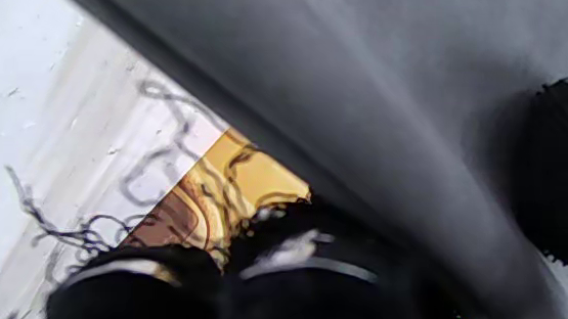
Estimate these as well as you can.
What's the depth of pixel 556,21 in this frame, in inches?

4.3 inches

What's the depth of pixel 198,226 in this frame, in inches?

21.4 inches

Looking from the camera, how much further away is pixel 232,174 than pixel 87,45, in inches?

11.7 inches

In this picture, how far from the camera is pixel 554,215, in inches?

3.2 inches

Depth reading at pixel 336,40, in inches?

3.2 inches

Estimate depth: pixel 548,117. Answer in inches.

3.6 inches

